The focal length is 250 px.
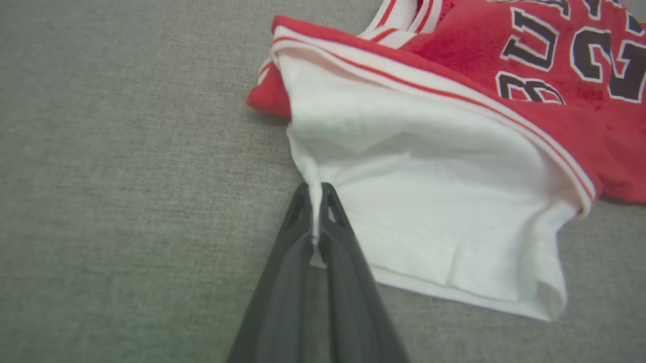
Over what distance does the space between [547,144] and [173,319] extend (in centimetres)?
15.2

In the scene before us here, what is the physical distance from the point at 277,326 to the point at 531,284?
0.102 meters

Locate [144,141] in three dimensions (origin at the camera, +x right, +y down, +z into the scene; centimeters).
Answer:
(-7.3, -1.3, 10.0)

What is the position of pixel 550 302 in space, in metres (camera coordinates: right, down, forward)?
(0.092, 0.052, 0.095)

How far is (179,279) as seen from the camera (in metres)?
0.080

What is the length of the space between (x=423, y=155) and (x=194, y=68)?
4.70 inches

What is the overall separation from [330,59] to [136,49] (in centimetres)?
10.8

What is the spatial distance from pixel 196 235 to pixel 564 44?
0.248 metres

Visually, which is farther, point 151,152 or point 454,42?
point 454,42

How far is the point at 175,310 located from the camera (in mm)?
76

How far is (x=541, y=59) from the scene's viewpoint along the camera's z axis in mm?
156

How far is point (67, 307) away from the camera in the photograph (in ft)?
0.234

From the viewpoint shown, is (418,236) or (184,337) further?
(418,236)

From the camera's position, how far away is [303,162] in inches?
3.94

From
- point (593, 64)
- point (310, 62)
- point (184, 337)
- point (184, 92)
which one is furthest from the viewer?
point (593, 64)

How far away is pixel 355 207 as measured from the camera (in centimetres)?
10.1

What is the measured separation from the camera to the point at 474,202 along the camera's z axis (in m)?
0.108

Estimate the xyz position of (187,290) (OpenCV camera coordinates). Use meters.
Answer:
(-0.044, 0.038, 0.079)

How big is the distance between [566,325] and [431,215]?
0.074 m

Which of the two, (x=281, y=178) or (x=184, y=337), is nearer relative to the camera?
(x=184, y=337)

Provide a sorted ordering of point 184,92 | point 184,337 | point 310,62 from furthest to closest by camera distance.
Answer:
1. point 184,92
2. point 310,62
3. point 184,337

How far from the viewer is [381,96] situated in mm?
91

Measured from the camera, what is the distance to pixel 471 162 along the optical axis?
105mm
